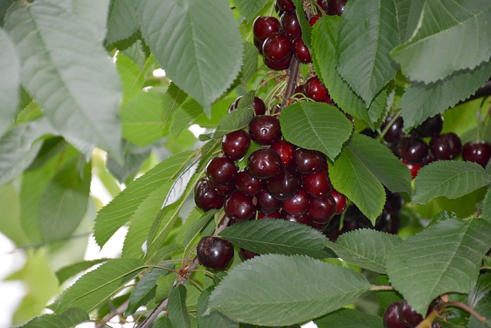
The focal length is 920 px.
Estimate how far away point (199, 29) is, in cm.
51.2
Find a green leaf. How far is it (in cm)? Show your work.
Pixel: (335, 79)
Endpoints: (314, 25), (372, 128)
Apparent size = √((372 − 314)² + (128 − 25)²) = 118 px
Physical size ≈ 7.8 cm
Depth = focal length × physical size / apparent size = 920 × 7.8 / 118 = 60.8 cm
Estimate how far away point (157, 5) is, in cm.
51.8
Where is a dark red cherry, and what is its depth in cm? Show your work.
Pixel: (215, 253)
Endpoints: (198, 245), (231, 260)
Apparent size = √((231 − 198)² + (260 − 245)²) = 36 px
Physical size ≈ 2.4 cm
Depth = focal length × physical size / apparent size = 920 × 2.4 / 36 = 61.3 cm
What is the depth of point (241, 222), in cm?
62.1
